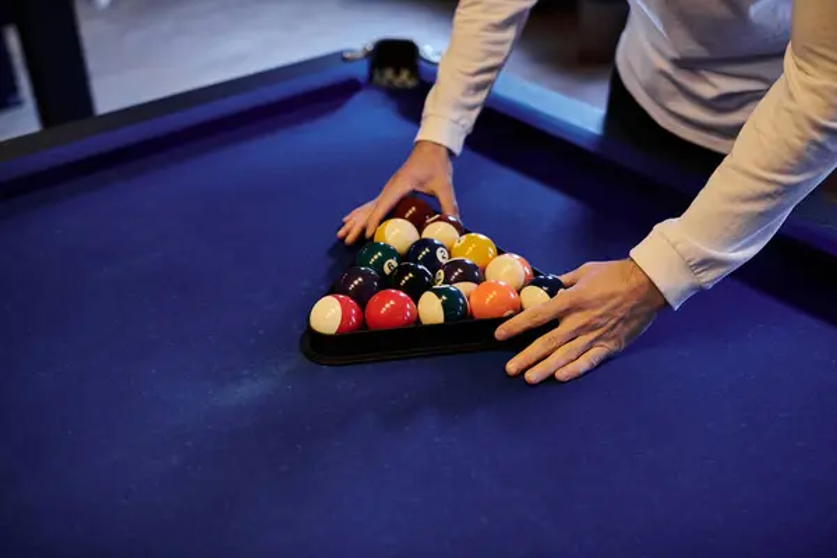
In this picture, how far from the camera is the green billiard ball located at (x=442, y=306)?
5.4 feet

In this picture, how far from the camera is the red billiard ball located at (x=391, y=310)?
5.4 feet

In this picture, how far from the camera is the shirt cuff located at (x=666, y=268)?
5.3 feet

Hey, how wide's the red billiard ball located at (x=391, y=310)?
0.2 feet

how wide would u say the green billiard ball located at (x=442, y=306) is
0.2 feet

